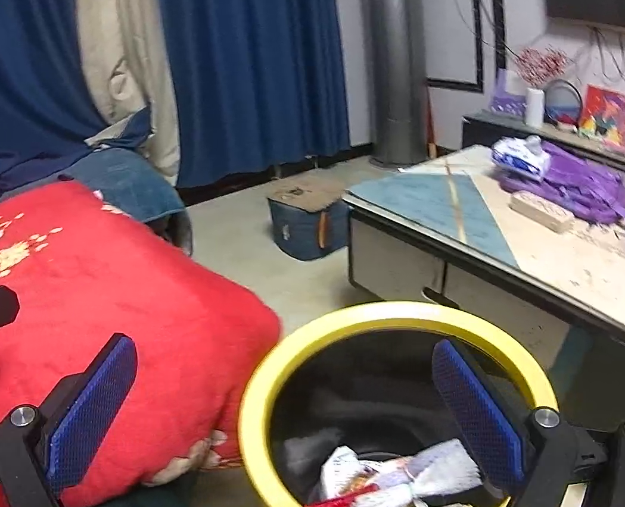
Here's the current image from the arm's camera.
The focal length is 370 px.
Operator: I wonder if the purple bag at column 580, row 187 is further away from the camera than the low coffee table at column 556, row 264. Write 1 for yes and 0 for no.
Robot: 1
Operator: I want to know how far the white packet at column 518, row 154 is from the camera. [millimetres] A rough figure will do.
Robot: 828
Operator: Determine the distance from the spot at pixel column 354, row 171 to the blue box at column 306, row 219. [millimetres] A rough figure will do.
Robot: 1110
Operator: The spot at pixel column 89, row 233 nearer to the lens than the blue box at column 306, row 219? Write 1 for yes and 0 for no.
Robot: 1
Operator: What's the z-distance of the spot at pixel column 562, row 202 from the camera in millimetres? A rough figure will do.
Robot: 715
